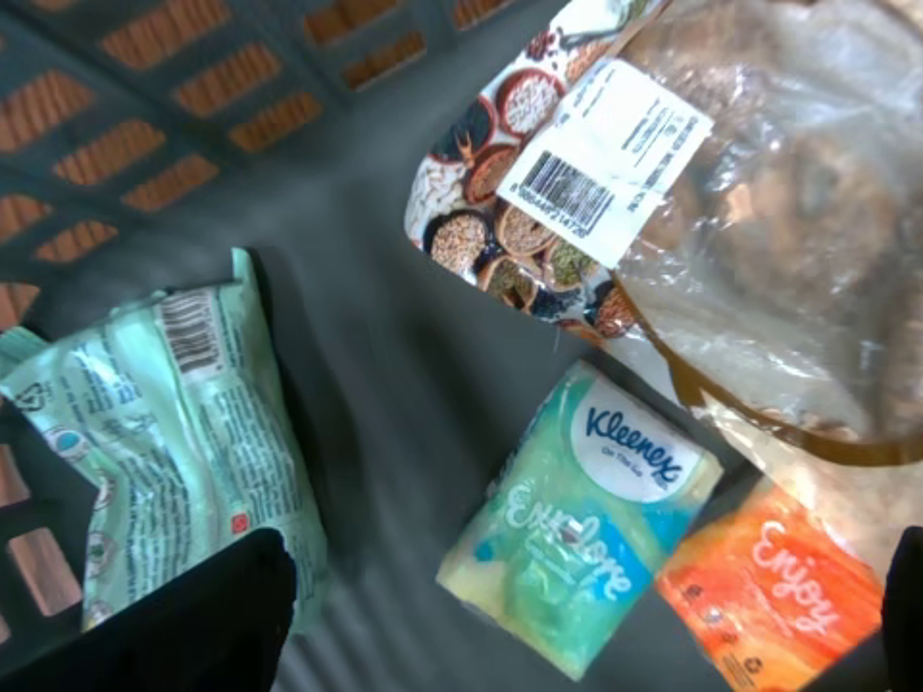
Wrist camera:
The pale Kleenex tissue pack located at (598,493) — how long is it? -> Best guess, 7.3 centimetres.
What width must the gripper clear to close on the pale Kleenex tissue pack located at (598,493)? -> Approximately 5.0 centimetres.
How wide should I open the fingers to get around the white barcode label located at (595,172)? -> Best guess: 3.7 centimetres.
how far away is the white barcode label located at (595,172) from the camera in this shot -> Maybe 17.1 centimetres.
